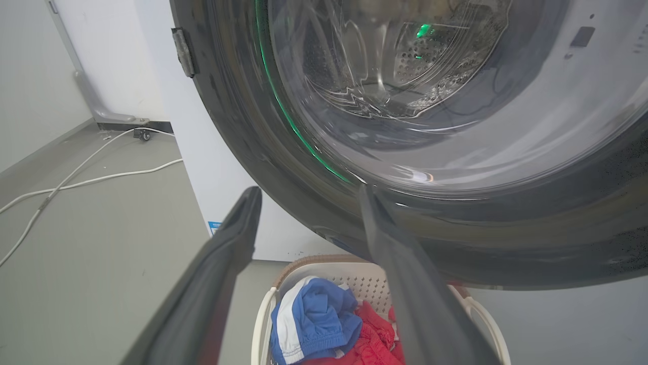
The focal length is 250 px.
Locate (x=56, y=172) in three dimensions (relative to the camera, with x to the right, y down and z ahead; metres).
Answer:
(-0.904, -0.011, 0.804)

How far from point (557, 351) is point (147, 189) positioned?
3.541 ft

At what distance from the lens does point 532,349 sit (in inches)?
17.35

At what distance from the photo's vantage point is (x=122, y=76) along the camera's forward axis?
0.889 meters

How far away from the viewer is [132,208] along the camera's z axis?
2.280 ft

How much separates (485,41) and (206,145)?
1.290ft

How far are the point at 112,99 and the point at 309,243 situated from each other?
1.020 m

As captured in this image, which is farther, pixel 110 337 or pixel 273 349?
pixel 110 337

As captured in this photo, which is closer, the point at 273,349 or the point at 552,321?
the point at 273,349

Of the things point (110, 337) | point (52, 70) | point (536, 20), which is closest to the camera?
point (536, 20)

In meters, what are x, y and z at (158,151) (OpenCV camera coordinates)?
(-0.615, -0.092, 0.927)

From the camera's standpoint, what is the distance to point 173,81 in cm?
30.0

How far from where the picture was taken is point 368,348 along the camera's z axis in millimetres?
355

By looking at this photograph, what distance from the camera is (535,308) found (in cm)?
50.1

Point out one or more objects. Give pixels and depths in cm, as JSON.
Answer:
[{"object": "washing machine", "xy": [217, 168], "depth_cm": 38.4}]

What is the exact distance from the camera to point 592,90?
288mm

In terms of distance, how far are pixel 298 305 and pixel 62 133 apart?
1080 mm

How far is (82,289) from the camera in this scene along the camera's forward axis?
0.504m
